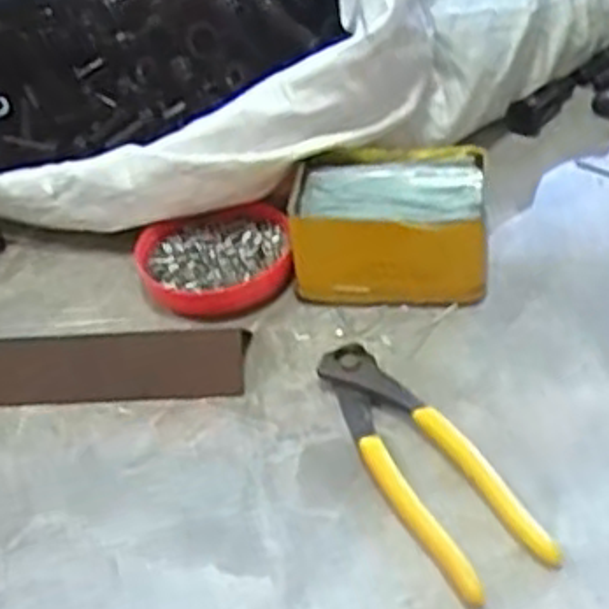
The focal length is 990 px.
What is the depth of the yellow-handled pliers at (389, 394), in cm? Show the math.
Edge pixels: (318, 370), (483, 590)
Real size across the line of sight ≈ 13.2 cm
Size in pixels = √((483 − 318)² + (590 − 370)²) = 275 px
Depth = focal length × real size ÷ size in pixels = 990 × 13.2 ÷ 275 = 47.5 cm
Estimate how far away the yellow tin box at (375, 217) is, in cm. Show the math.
Edge pixels: (288, 225), (486, 225)
Real size across the line of sight ≈ 11.4 cm
Size in pixels = 486 − 288 = 198 px
Depth = focal length × real size ÷ size in pixels = 990 × 11.4 ÷ 198 = 57.0 cm
